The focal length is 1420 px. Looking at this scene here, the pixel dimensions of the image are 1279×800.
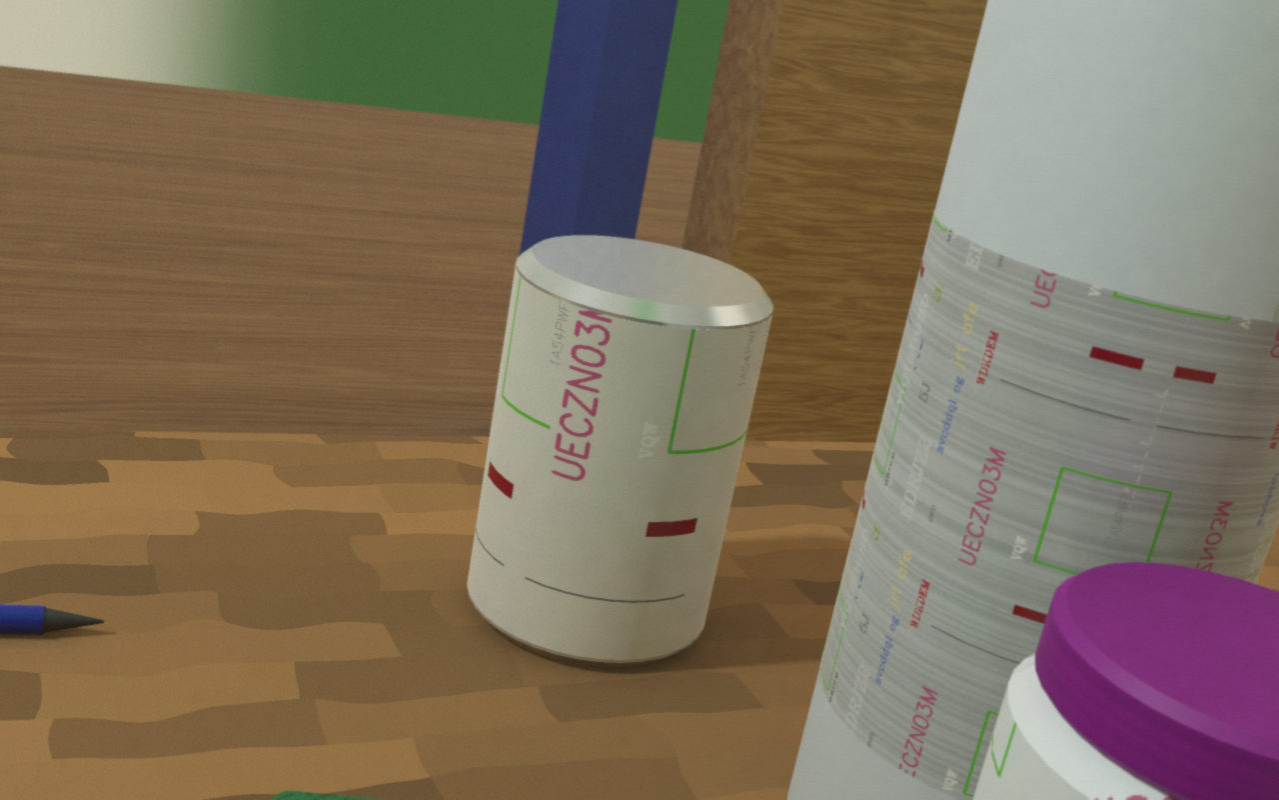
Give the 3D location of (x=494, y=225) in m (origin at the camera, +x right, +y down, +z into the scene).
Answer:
(-0.355, -0.425, 3.463)

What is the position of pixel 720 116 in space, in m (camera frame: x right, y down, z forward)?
(0.107, -0.373, 1.868)

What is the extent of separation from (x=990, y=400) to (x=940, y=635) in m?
0.053

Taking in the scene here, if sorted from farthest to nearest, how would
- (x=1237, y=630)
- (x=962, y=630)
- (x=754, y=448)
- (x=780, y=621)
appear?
(x=754, y=448) → (x=780, y=621) → (x=962, y=630) → (x=1237, y=630)

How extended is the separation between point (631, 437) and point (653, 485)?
1.6 centimetres

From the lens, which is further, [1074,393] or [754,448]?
[754,448]

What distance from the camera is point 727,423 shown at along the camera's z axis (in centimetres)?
39.2

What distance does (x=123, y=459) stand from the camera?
480mm

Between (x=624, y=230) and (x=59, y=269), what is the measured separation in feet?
3.893

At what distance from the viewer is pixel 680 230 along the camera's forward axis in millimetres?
3776

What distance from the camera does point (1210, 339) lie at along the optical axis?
0.266 metres

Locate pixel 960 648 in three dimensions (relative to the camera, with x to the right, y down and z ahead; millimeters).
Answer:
(67, 52, 298)

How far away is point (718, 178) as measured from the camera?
1.869 m

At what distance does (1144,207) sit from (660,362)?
0.472ft

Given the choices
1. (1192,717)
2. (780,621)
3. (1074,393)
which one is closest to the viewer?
(1192,717)

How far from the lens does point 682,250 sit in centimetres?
43.0

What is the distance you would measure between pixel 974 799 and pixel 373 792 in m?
0.148

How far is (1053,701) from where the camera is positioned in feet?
0.768

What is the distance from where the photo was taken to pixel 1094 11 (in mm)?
260

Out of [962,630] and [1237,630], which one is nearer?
[1237,630]

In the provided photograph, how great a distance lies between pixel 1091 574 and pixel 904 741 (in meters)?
0.075

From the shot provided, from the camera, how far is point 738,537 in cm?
50.9
